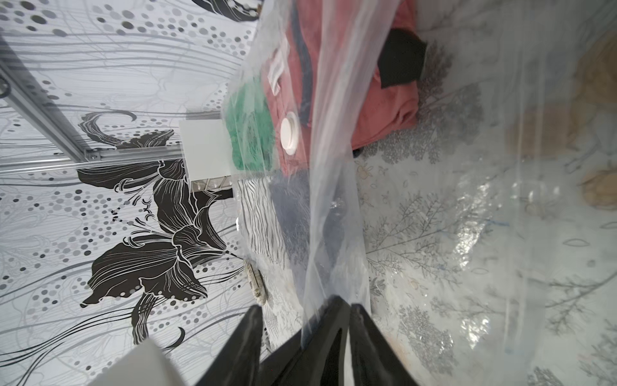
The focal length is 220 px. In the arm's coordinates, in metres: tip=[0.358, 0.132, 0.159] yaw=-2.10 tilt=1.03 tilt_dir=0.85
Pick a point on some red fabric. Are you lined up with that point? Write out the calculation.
Red fabric: at (388, 110)
Going straight down, the gripper lands at: (468, 232)
Offset right in the picture ~ -0.058 m
Offset up in the picture ~ 0.085 m
Picture right, in the arm's axes = (cos(yaw), sin(yaw)) = (cos(-2.10), sin(-2.10)) = (-0.505, -0.863)
Picture up, in the arm's axes = (-sin(yaw), cos(yaw)) = (0.863, -0.505)
Move = offset right * picture right + offset up * picture up = -0.058 * (-0.505, -0.863) + 0.085 * (0.863, -0.505) = (0.103, 0.007) m
New position = tip + move = (0.358, 0.132) + (0.103, 0.007) = (0.461, 0.139) m
Distance to move = sqrt(0.103**2 + 0.007**2) = 0.103 m
Lined up (within 0.02 m)? 0.103 >= 0.02, so no
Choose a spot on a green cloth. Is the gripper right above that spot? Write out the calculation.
Green cloth: at (249, 125)
Going straight down, the gripper lands at: (468, 232)
Offset right in the picture ~ -0.396 m
Offset up in the picture ~ 0.069 m
Picture right, in the arm's axes = (cos(yaw), sin(yaw)) = (cos(-2.10), sin(-2.10)) = (-0.505, -0.863)
Picture up, in the arm's axes = (-sin(yaw), cos(yaw)) = (0.863, -0.505)
Move = offset right * picture right + offset up * picture up = -0.396 * (-0.505, -0.863) + 0.069 * (0.863, -0.505) = (0.260, 0.307) m
New position = tip + move = (0.358, 0.132) + (0.260, 0.307) = (0.618, 0.439) m
Distance to move = sqrt(0.260**2 + 0.307**2) = 0.402 m
Lined up (within 0.02 m)? 0.402 >= 0.02, so no
